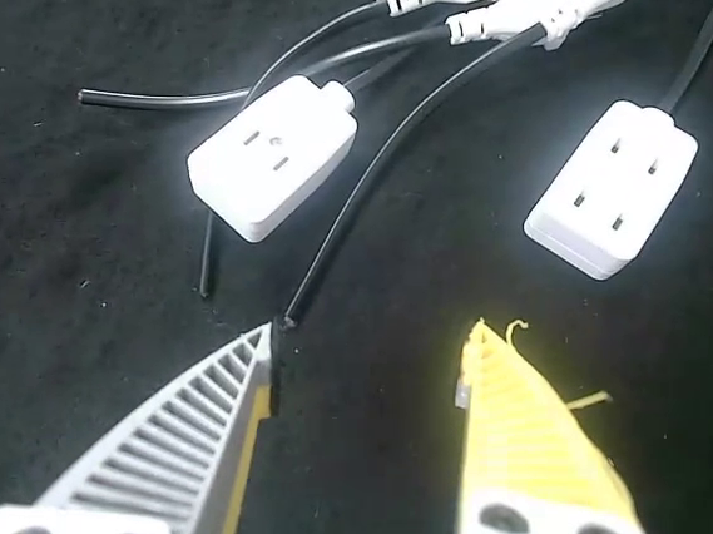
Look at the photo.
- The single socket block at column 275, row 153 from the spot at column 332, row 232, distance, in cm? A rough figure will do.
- ~3 cm
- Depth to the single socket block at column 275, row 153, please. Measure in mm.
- ~167 mm
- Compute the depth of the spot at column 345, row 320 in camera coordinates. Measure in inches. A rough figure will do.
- ~7 in
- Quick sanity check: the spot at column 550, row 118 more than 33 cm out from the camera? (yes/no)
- no
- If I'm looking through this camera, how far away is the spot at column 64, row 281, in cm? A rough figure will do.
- ~18 cm
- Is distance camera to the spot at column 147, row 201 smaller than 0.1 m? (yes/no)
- no
